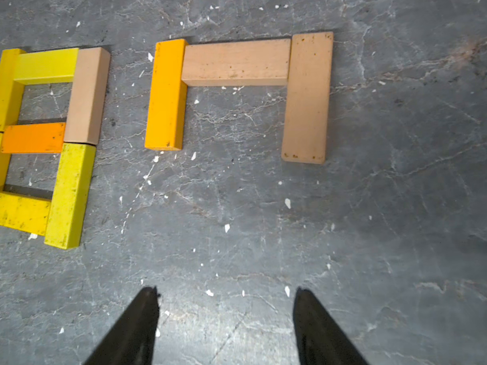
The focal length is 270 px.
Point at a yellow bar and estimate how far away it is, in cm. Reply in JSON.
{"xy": [43, 67], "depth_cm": 29.0}
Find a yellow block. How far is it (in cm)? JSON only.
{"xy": [169, 89], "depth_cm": 23.3}
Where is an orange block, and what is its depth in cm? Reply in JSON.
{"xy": [38, 137], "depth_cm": 27.6}
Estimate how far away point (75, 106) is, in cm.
26.6
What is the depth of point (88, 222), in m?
0.256
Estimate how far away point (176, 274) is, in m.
0.220
